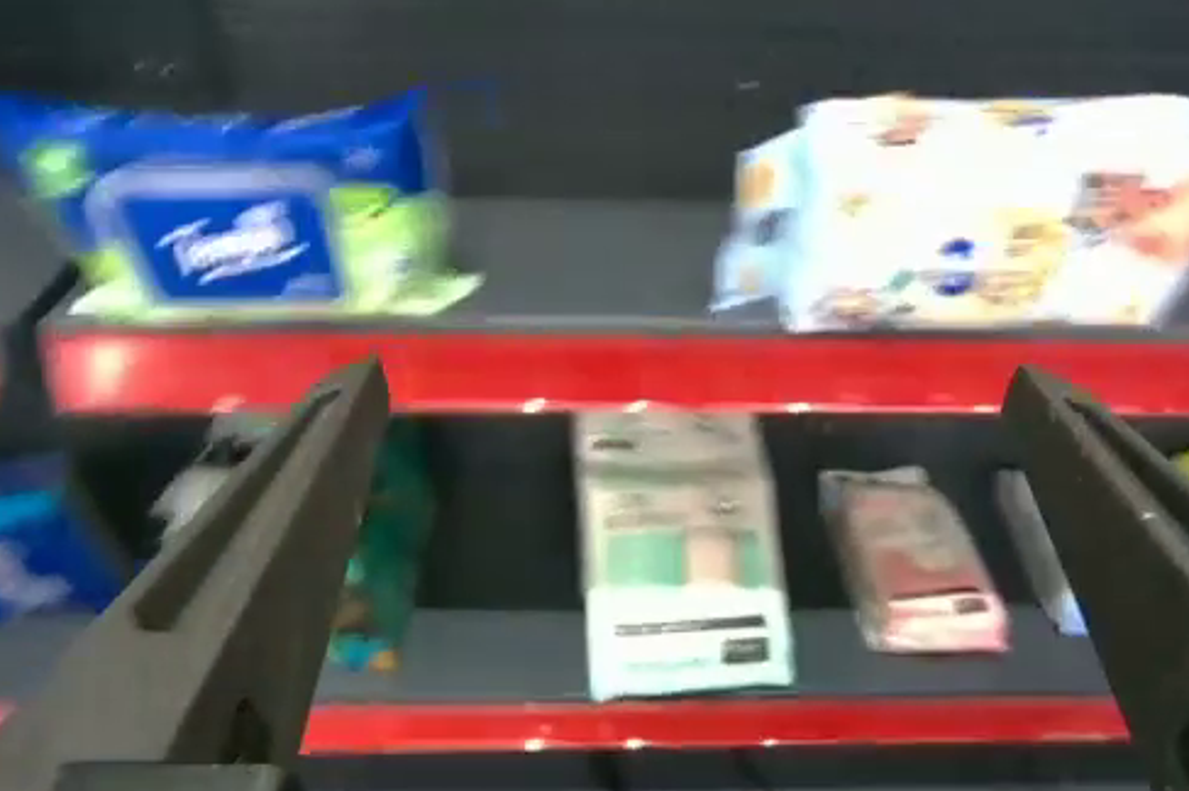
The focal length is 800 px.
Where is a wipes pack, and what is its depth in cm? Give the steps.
Position in the image: (233, 216)
Endpoints: (212, 115), (212, 313)
Apparent size = 313 - 115 = 198 px
Real size ≈ 9.4 cm
Depth = focal length · real size / apparent size = 800 · 9.4 / 198 = 38.0 cm
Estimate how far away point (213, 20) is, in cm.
58.8
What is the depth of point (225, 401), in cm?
41.4
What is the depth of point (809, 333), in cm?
40.8
